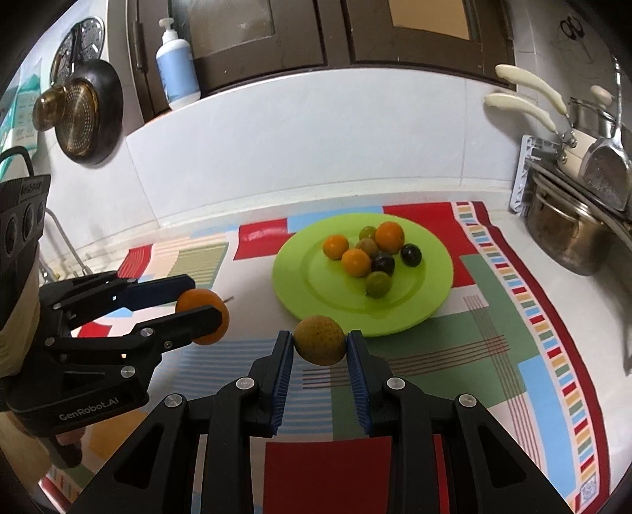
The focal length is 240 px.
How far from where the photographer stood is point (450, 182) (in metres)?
0.364

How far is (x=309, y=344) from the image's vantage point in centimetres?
10.8

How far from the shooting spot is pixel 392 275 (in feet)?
0.914

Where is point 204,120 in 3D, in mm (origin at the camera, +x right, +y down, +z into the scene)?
(-177, -233, 292)

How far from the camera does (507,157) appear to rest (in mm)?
317

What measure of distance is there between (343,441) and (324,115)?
0.387m

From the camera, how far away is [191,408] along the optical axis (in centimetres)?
6.5

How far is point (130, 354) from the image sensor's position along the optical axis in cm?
7.9

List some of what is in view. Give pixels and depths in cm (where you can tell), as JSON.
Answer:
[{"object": "colourful patterned mat", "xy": [513, 316], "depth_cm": 20.9}, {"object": "yellow-brown fruit", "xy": [320, 340], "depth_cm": 10.7}, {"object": "soap bottle", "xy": [175, 63]}]

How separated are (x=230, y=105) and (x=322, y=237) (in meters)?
0.247

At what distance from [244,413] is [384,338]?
0.600ft

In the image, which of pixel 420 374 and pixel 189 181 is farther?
pixel 189 181

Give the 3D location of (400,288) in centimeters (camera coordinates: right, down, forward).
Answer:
(9.1, 1.9, 26.2)

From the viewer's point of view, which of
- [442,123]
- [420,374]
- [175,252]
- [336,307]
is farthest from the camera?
[175,252]

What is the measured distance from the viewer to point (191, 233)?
1.328 feet

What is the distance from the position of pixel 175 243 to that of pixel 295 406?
0.370 meters

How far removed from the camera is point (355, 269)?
0.274m

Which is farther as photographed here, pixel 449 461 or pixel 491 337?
pixel 491 337
